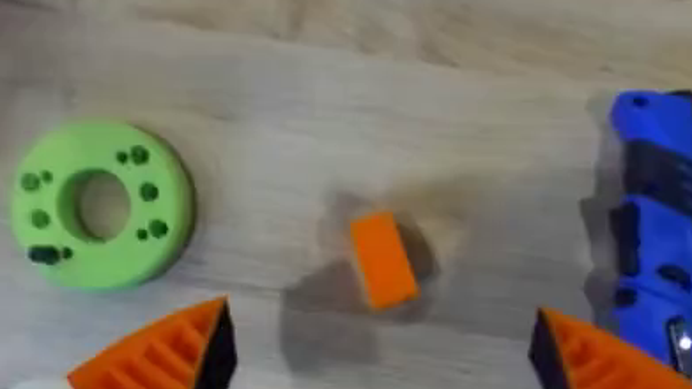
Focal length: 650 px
How far off is the flat bright-green disc from whoever took this picture?
13.5 inches
I'm curious how wide the flat bright-green disc is.
3.6 inches
From where this photo was taken, how far away is the blue screwdriver?
12.1 inches
How long would a straight line from the blue screwdriver at (662, 278) to the flat bright-green disc at (101, 205) be?
11.3 inches
